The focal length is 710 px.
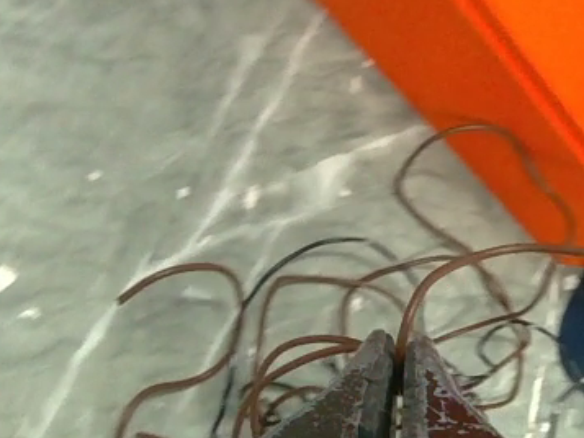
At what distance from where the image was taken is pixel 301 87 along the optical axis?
0.222m

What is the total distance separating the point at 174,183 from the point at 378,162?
2.67 inches

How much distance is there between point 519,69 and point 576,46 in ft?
0.340

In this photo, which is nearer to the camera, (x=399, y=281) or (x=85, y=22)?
(x=85, y=22)

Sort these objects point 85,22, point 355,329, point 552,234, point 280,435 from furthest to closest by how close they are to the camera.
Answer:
1. point 552,234
2. point 355,329
3. point 85,22
4. point 280,435

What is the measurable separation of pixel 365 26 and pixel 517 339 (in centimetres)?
13.0

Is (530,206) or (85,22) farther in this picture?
(530,206)

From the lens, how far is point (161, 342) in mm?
199

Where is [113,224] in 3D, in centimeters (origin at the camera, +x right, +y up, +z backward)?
(-4.5, -0.2, -19.5)

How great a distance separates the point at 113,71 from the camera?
196 mm

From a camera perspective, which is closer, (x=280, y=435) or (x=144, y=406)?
(x=280, y=435)

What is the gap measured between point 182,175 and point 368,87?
69 mm

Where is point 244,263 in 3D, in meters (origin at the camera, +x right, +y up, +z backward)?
(-0.013, -0.013, -0.211)

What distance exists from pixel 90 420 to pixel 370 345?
91 mm

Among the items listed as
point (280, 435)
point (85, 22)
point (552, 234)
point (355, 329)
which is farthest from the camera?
point (552, 234)

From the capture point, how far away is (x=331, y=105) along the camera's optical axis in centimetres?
22.6

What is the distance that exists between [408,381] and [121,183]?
0.112 m

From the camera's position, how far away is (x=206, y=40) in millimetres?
208

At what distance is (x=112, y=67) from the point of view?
0.643 feet

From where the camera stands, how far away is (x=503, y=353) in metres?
0.258

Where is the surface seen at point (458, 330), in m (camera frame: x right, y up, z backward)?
(0.060, -0.040, -0.247)

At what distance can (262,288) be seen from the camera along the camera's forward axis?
0.213 meters

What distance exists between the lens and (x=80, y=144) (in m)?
0.192
